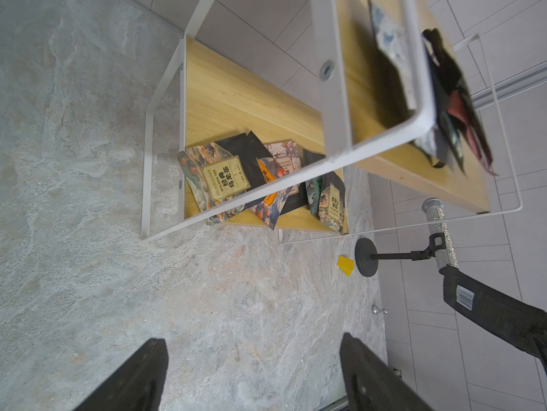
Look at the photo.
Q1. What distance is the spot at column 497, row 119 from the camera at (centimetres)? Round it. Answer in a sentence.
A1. The estimated depth of the spot at column 497, row 119 from the camera is 67 centimetres.

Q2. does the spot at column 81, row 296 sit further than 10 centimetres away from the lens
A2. Yes.

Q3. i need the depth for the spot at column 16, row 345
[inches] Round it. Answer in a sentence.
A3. The camera is separated from the spot at column 16, row 345 by 9 inches.

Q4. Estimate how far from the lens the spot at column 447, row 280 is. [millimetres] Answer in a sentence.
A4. The spot at column 447, row 280 sits 318 millimetres from the camera.

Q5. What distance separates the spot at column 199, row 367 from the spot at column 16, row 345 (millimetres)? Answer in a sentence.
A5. The spot at column 199, row 367 and the spot at column 16, row 345 sit about 223 millimetres from each other.

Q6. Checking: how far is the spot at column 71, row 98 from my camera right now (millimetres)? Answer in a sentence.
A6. The spot at column 71, row 98 appears at a camera distance of 299 millimetres.

